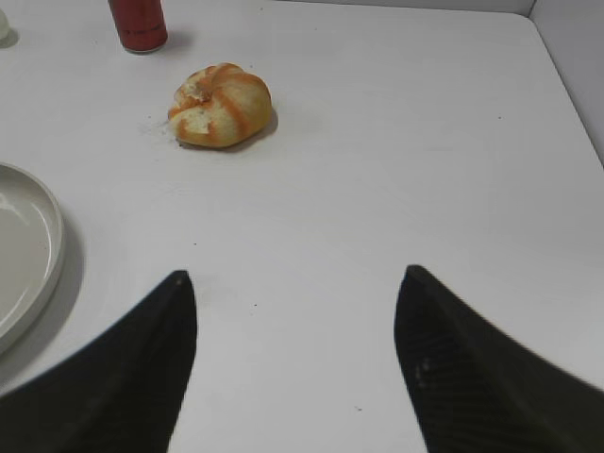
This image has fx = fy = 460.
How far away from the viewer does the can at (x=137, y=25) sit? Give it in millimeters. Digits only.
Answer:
522
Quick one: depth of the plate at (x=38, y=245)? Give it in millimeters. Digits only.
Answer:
378
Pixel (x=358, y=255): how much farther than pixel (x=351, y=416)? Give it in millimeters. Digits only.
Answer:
70
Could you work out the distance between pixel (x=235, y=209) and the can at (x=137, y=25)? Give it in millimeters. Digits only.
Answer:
269
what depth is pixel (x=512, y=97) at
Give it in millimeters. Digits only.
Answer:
479
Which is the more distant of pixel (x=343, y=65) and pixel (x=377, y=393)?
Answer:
pixel (x=343, y=65)
